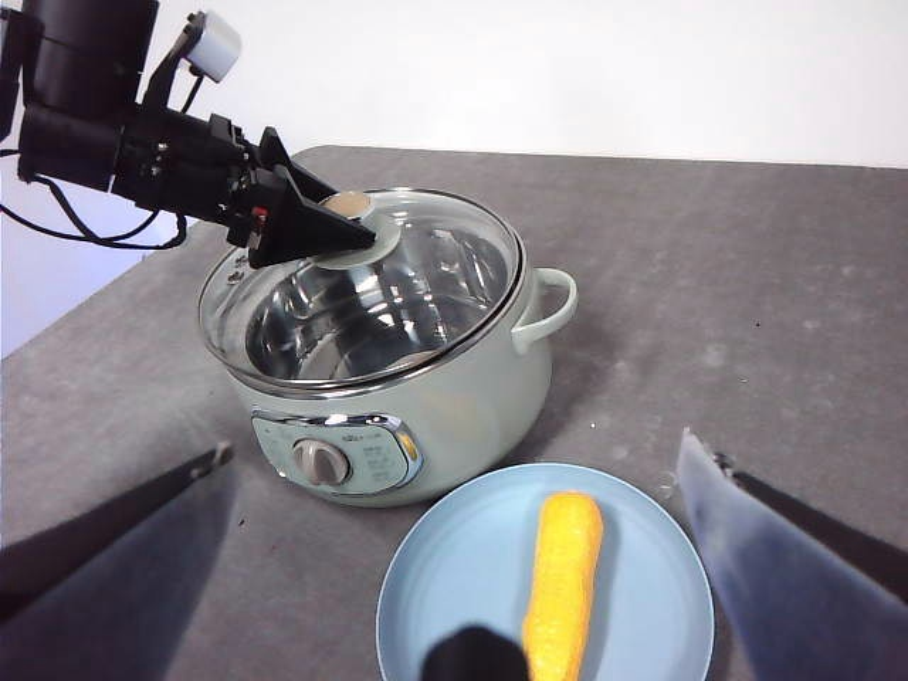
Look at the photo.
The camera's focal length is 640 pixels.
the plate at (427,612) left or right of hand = left
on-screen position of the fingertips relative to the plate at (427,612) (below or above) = above
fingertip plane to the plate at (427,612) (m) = 0.204
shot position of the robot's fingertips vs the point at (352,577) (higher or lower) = higher
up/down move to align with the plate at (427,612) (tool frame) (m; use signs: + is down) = 0.239
